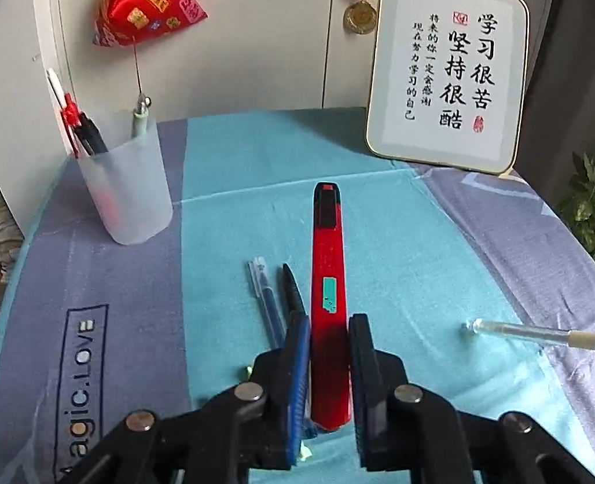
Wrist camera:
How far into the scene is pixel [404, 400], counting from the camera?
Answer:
approx. 7.2 cm
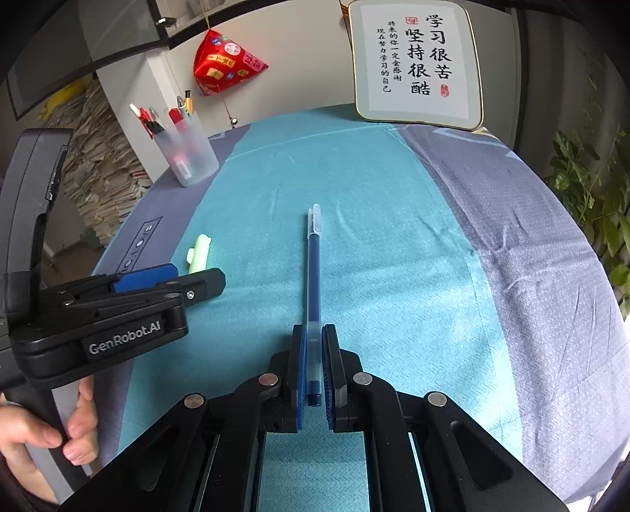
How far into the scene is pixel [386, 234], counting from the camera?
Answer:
approx. 16.6 cm
